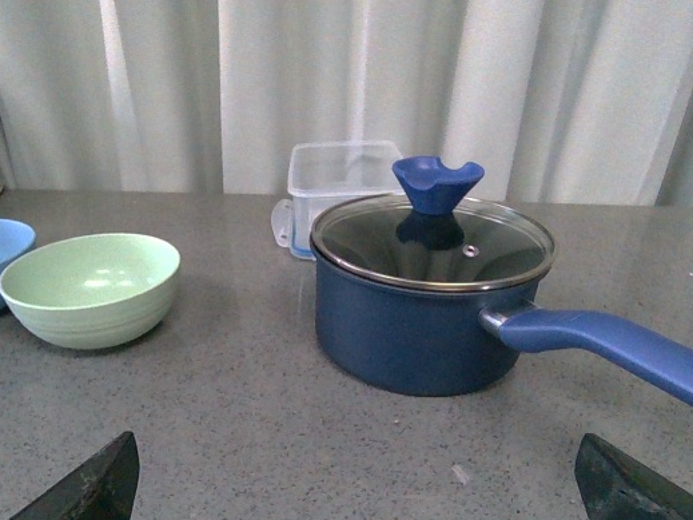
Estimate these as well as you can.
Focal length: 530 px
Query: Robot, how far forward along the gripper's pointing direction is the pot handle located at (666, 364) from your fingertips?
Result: Roughly 124 mm.
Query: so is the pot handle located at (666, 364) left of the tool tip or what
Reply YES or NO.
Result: NO.
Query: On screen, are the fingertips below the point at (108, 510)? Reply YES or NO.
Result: NO.
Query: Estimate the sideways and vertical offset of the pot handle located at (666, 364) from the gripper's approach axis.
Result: Right 157 mm and down 65 mm.
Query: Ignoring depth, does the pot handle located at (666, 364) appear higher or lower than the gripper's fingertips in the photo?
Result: Higher.
